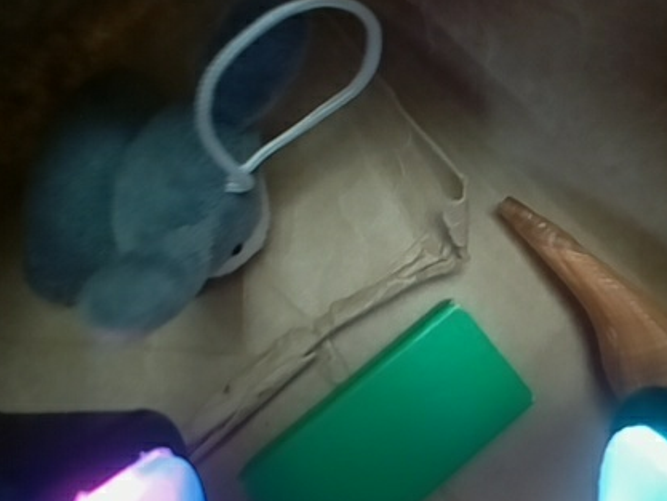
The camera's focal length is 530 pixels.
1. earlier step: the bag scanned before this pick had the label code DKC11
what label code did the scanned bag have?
the scanned bag had the label code DKC11.
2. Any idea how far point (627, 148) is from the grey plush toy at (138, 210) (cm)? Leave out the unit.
10.6
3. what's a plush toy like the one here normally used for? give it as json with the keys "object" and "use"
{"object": "plush toy", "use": "playing with or cuddling"}
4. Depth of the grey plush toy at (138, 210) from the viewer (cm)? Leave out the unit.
9.3
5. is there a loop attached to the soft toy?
yes, there's a pale loop attached to the soft toy.
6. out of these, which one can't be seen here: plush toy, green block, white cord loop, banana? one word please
banana
